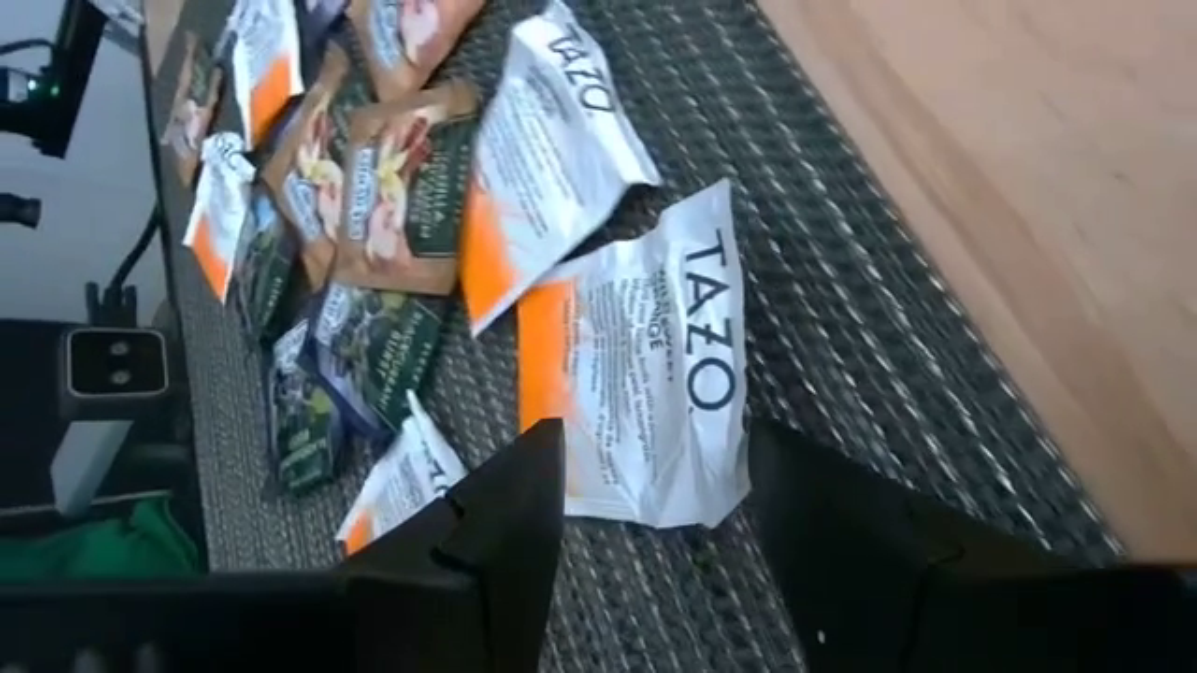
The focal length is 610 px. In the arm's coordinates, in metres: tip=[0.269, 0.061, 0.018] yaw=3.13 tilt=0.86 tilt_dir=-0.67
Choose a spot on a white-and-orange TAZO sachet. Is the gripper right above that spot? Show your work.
White-and-orange TAZO sachet: at (644, 391)
Where the gripper would land: (729, 437)
Gap right in the image ~ -0.023 m
Gap up in the image ~ 0.010 m
Image right, in the arm's axes = (cos(yaw), sin(yaw)) = (cos(3.13), sin(3.13)) = (-1.000, 0.012)
Image up, in the arm's axes = (-sin(yaw), cos(yaw)) = (-0.012, -1.000)
Move = gap right * image right + gap up * image up = -0.023 * (-1.000, 0.012) + 0.010 * (-0.012, -1.000) = (0.023, -0.010) m
Target = tip + move = (0.269, 0.061) + (0.023, -0.010) = (0.292, 0.051) m
Length of the move = sqrt(0.023**2 + (-0.010)**2) = 0.025 m
Lined up (within 0.02 m)? 0.025 >= 0.02, so no
